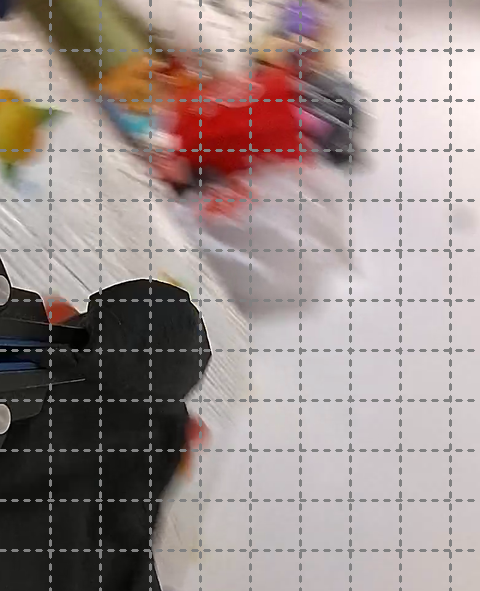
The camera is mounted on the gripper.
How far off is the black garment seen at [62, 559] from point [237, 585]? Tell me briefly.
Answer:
Roughly 284 mm.
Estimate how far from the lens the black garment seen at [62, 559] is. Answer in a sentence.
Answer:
It's 205 mm away.
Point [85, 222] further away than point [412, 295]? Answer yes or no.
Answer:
no
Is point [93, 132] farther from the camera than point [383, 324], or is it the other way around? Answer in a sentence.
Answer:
That would be point [383, 324].
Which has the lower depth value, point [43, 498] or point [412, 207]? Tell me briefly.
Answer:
Point [43, 498], by the look of it.
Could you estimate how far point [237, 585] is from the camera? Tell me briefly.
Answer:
Estimated at 383 mm.
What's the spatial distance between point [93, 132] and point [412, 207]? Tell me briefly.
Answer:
Roughly 617 mm in a straight line.
